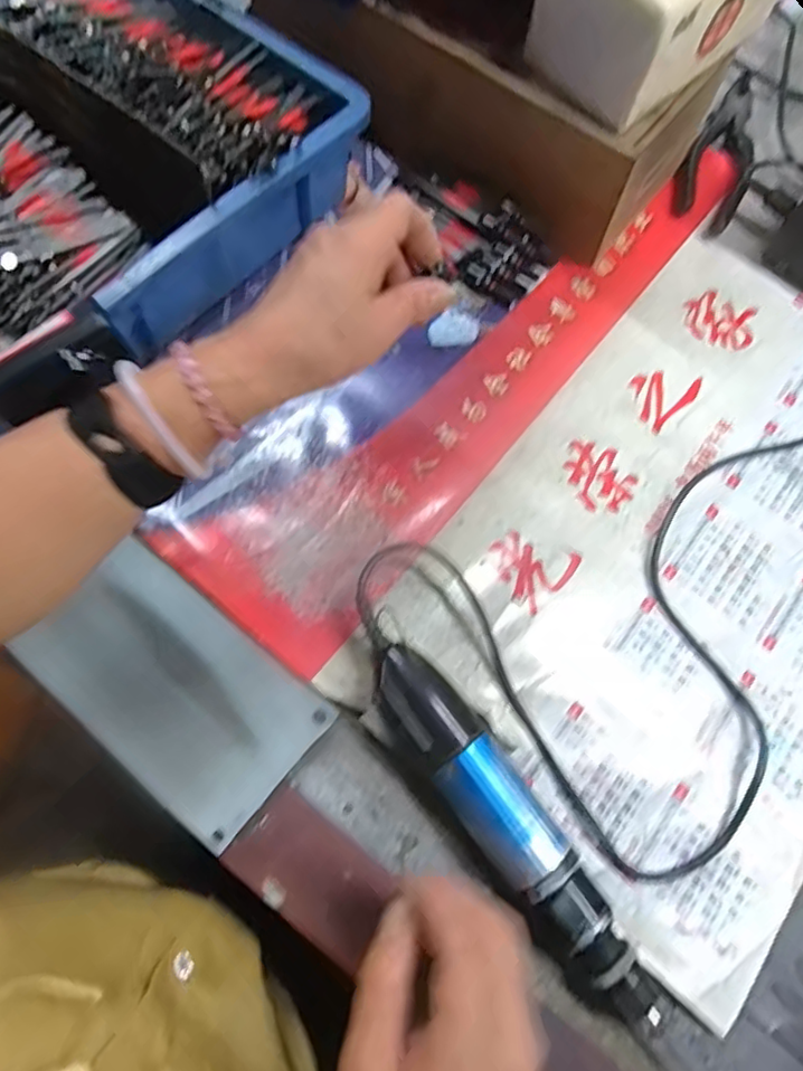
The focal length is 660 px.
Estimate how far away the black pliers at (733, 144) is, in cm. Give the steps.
Opposite edges: (752, 75), (672, 213)
Real span parallel to the image plane ≈ 12.8 cm
Span in the image = √((752 − 672)² + (213 − 75)²) = 160 px
Depth = focal length × real span / span in the image = 660 × 12.8 / 160 = 52.8 cm
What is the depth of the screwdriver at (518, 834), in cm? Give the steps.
Opposite edges: (377, 652), (657, 1021)
Real span parallel to the image plane ≈ 24.0 cm
Span in the image = √((657 − 377)² + (1021 − 652)²) = 463 px
Depth = focal length × real span / span in the image = 660 × 24.0 / 463 = 34.2 cm
